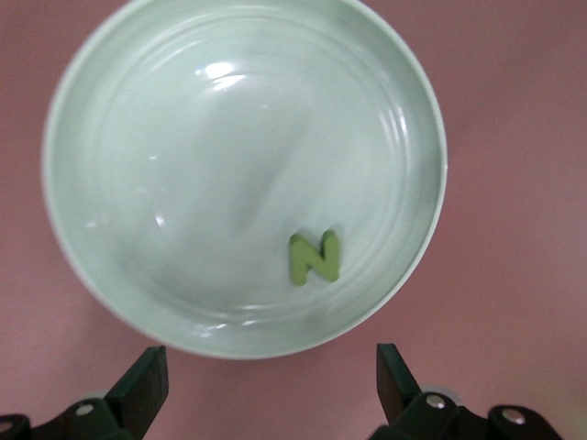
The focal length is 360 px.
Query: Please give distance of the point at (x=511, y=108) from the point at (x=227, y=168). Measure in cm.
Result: Around 17.1 cm
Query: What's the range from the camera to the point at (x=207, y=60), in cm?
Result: Around 16.9 cm
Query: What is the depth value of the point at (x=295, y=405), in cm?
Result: Around 26.6 cm
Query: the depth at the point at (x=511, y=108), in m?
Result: Around 0.209 m
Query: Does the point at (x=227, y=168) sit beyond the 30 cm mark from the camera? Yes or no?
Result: No
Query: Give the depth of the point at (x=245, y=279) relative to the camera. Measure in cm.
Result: Around 21.5 cm
